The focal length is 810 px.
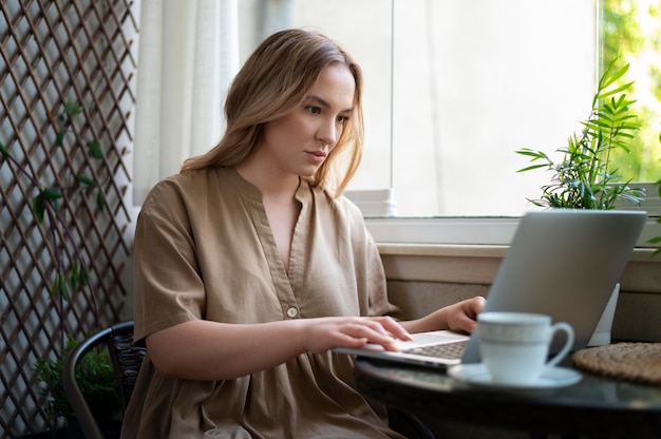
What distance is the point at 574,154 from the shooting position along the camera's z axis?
1.48m

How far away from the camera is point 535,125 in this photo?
2.11m

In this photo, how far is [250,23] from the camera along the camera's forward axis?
2.47 meters

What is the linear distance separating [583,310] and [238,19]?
5.34 feet

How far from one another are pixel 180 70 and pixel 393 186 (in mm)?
713

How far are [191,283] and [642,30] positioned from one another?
1.10 meters

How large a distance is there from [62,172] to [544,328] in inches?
80.5

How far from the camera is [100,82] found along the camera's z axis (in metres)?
2.66

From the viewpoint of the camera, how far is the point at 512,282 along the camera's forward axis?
1003 mm

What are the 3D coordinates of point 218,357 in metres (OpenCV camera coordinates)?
(-0.19, 0.23, 1.38)

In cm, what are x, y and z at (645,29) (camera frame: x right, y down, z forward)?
(68, -41, 174)

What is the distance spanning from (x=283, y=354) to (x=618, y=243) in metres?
0.55

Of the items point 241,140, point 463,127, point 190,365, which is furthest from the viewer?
point 463,127

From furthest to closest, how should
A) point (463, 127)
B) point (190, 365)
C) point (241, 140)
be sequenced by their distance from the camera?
point (463, 127) > point (241, 140) > point (190, 365)

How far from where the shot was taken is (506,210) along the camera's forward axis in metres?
2.17

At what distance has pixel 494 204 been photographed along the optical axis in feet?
7.19

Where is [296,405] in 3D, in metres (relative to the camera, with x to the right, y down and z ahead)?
(-0.06, 0.35, 1.54)

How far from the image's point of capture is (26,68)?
2490 mm

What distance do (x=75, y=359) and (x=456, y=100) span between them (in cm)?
129

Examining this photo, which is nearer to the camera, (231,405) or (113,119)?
(231,405)

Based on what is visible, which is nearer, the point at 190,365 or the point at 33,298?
the point at 190,365

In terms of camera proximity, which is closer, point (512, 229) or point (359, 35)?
point (512, 229)

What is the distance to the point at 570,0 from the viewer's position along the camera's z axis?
2.04 m
